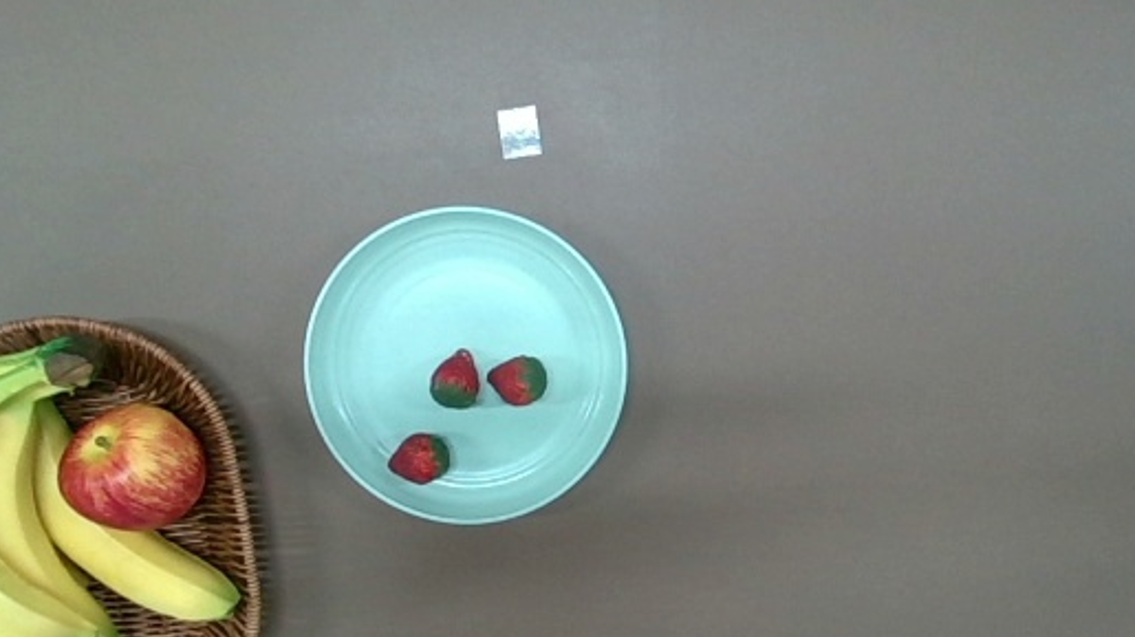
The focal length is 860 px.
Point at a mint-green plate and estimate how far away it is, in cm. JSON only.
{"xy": [448, 278], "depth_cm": 53.5}
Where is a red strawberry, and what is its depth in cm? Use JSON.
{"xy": [424, 455], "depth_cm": 52.7}
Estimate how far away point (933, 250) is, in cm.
53.8
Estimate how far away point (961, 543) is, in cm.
57.0
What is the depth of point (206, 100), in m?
0.520
